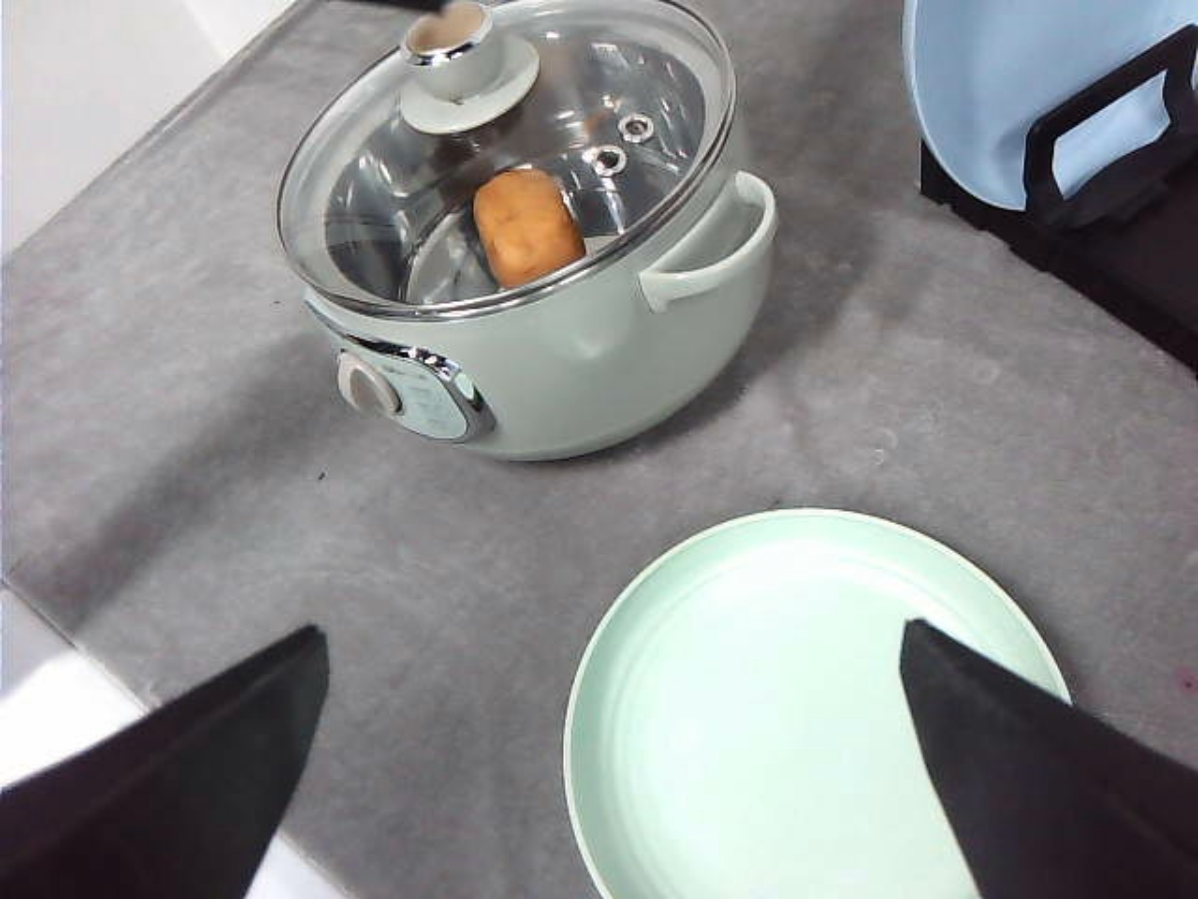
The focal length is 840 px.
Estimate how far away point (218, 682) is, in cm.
10.4
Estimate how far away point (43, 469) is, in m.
0.589
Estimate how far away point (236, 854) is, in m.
0.098
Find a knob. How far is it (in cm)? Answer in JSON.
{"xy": [364, 388], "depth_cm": 42.0}
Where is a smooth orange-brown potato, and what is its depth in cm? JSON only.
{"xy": [530, 235], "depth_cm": 44.4}
